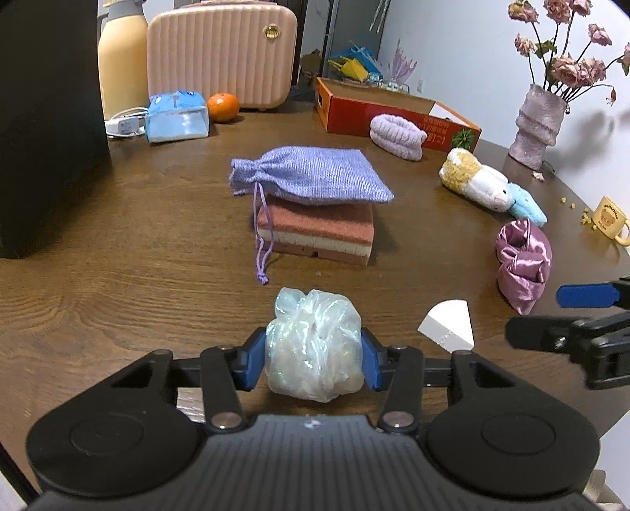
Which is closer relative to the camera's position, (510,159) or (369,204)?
(369,204)

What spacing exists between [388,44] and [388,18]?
349mm

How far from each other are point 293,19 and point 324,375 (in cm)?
58.8

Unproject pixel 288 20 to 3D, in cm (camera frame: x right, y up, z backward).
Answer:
(-4.7, 45.5, -41.0)

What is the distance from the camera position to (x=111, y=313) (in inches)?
7.21

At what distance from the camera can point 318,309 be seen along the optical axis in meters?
0.14

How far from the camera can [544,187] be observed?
549mm

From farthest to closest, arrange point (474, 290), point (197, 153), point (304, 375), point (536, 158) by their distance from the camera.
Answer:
point (536, 158) → point (197, 153) → point (474, 290) → point (304, 375)

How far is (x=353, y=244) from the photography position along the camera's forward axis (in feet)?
0.79

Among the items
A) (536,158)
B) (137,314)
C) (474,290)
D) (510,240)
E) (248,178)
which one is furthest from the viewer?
(536,158)

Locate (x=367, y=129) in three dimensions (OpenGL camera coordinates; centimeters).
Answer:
(9.8, 24.5, -49.3)

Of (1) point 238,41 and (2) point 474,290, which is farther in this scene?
(1) point 238,41

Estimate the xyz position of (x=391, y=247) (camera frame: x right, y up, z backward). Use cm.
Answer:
(7.6, 1.5, -28.1)

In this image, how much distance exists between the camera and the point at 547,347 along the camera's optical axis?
0.354 feet

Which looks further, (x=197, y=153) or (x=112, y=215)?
(x=197, y=153)

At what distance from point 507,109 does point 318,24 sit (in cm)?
399.0

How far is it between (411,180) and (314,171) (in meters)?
0.23

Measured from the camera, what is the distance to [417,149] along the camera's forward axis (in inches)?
17.32

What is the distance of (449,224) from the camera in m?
0.33

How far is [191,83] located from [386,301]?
550 millimetres

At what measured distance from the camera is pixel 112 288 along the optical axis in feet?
0.66

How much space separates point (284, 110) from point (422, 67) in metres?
1.69

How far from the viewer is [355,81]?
7.554 feet
